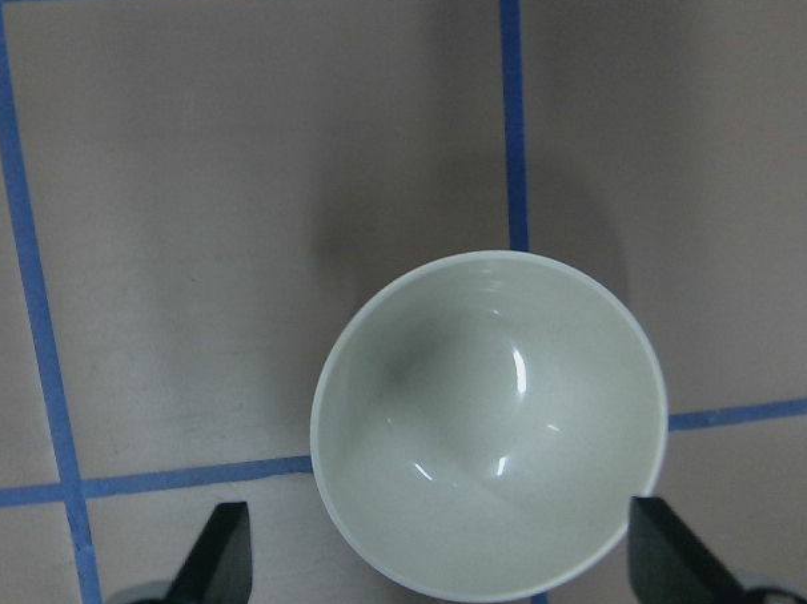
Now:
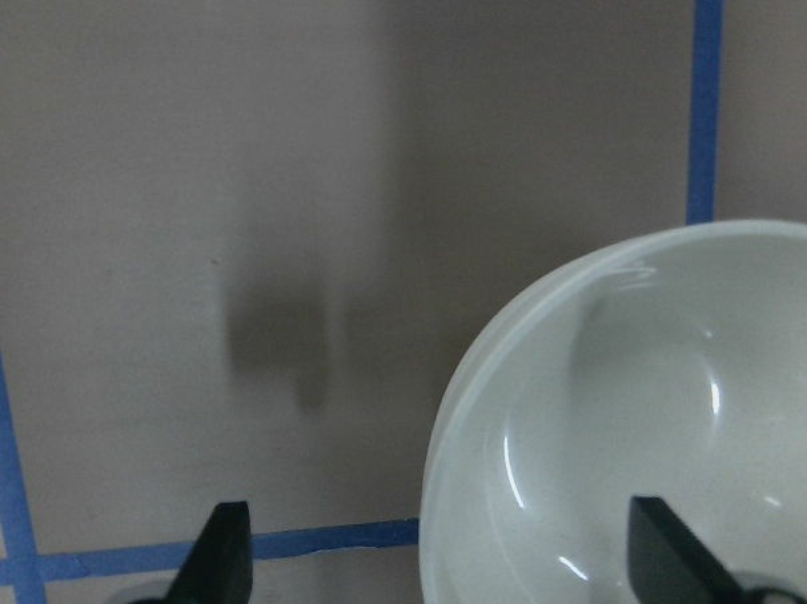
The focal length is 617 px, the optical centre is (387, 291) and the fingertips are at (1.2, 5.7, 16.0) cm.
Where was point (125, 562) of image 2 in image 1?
[139, 484]
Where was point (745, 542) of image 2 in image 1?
[536, 456]
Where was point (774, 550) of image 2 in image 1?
[553, 460]
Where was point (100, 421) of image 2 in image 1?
[121, 387]
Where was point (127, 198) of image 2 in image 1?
[135, 240]
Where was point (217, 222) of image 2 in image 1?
[194, 253]
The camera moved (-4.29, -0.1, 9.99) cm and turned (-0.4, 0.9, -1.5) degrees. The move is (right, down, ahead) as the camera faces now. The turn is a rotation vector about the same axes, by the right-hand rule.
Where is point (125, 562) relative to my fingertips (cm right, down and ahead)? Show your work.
Match in image 1: (139, 484)
Lens distortion: small
Corrected for the turn = (139, 484) rotated by (0.4, -0.9, 1.5) degrees = (123, 474)
Disparity in y = 474 − 562 = -88 px
Pixels from centre = 474 − 291 = 183 px
Depth = (focal length × move down − pixels from centre × move ahead) ÷ disparity = (617 × (-0.1) − 183 × 9.99) ÷ (-88) = (-61.7 − 1828.17) ÷ (-88) = -1889.87 ÷ (-88) = 21.5 cm
Right of the camera = (x − centre x) × depth ÷ focal length = (125 − 387) × 21.5 ÷ 617 = -9.1 cm
Down from the camera = (y − centre y) × depth ÷ focal length = (562 − 291) × 21.5 ÷ 617 = 9.4 cm
Offset = (right, down, depth) − fingertips = (-9.1, 9.4, 21.5) − (1.2, 5.7, 16.0) = (-10.3, 3.7, 5.5) cm
Between the fingers? no
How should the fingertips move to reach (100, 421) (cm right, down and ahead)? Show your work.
Match in image 1: (121, 387)
Lens distortion: small
Corrected for the turn = (121, 387) rotated by (0.4, -0.9, 1.5) degrees = (107, 376)
Disparity in y = 376 − 421 = -45 px
Pixels from centre = 376 − 291 = 85 px
Depth = (focal length × move down − pixels from centre × move ahead) ÷ disparity = (617 × (-0.1) − 85 × 9.99) ÷ (-45) = (-61.7 − 849.15) ÷ (-45) = -910.85 ÷ (-45) = 20.2 cm
Right of the camera = (x − centre x) × depth ÷ focal length = (100 − 387) × 20.2 ÷ 617 = -9.4 cm
Down from the camera = (y − centre y) × depth ÷ focal length = (421 − 291) × 20.2 ÷ 617 = 4.3 cm
Offset = (right, down, depth) − fingertips = (-9.4, 4.3, 20.2) − (1.2, 5.7, 16.0) = (-10.6, -1.4, 4.2) cm
Between the fingers? no
